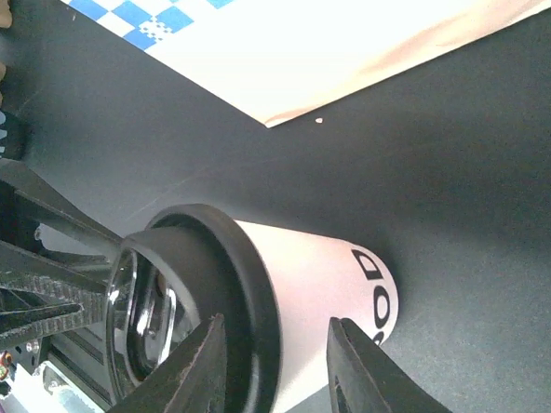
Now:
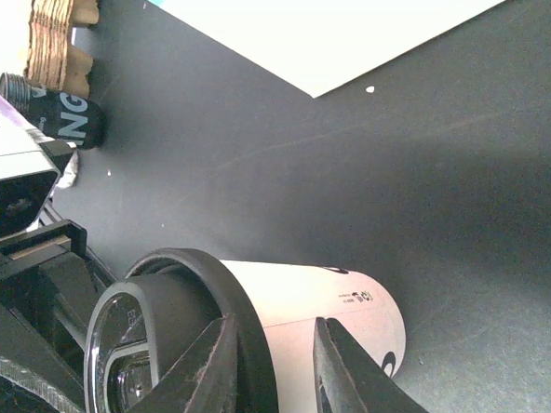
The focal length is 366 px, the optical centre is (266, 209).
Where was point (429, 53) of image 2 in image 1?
[369, 93]
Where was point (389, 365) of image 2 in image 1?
hidden
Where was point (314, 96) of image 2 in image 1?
[267, 125]
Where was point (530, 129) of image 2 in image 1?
[448, 160]
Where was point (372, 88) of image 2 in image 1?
[321, 120]
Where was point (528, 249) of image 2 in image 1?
[452, 253]
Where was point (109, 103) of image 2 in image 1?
[29, 116]
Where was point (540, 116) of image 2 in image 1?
[455, 150]
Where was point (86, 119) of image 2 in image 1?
[5, 133]
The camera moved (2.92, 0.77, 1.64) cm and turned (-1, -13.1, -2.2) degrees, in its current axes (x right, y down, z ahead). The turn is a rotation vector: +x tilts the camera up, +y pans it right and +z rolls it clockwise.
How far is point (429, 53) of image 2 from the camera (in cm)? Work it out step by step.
In image 1: (369, 93)
Lens distortion: small
Without the rotation = (369, 93) rotated by (1, 13.1, 2.2) degrees = (474, 80)
Disparity in x = 474 - 429 = 45 px
Pixels from centre = 474 - 266 = 208 px
Depth = (focal length * move right - pixels from centre * move ahead) / disparity = (366 * 2.92 - 208 * 1.64) / 45 = (1068.72 - 341.12) / 45 = 727.6 / 45 = 16.2 cm
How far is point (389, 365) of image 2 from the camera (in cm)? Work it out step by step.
In image 1: hidden, so can't triangulate
Estimated depth ≈ 15.5 cm
